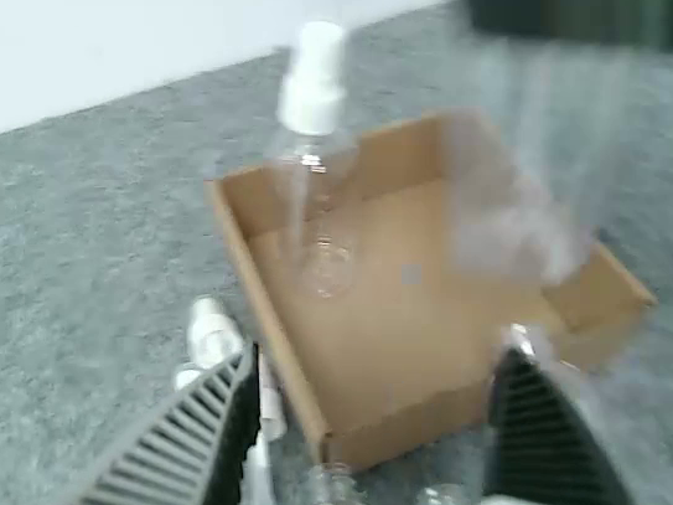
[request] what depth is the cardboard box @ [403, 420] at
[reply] Roughly 21.4 cm.
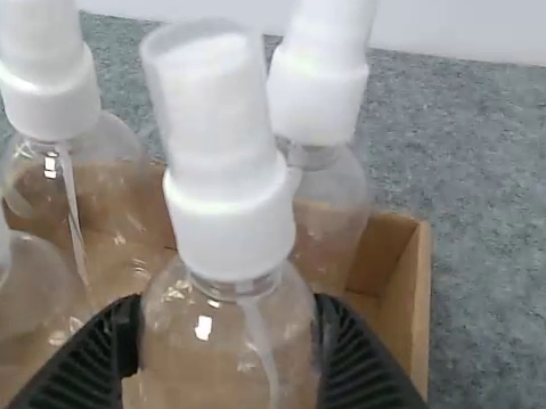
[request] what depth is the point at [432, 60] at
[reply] Roughly 33.6 cm.
